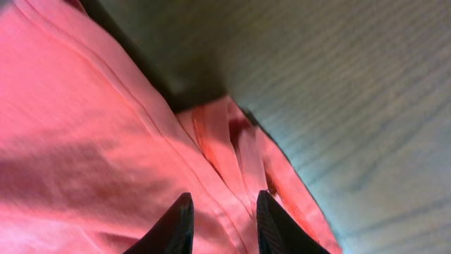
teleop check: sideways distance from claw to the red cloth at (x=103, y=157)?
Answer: I'd say 7 centimetres left.
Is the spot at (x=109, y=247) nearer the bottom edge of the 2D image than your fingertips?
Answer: Yes.
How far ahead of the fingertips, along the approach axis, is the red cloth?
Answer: About 4 centimetres.
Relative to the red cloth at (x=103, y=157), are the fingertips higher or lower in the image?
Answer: In the image, the fingertips appear lower than the red cloth at (x=103, y=157).
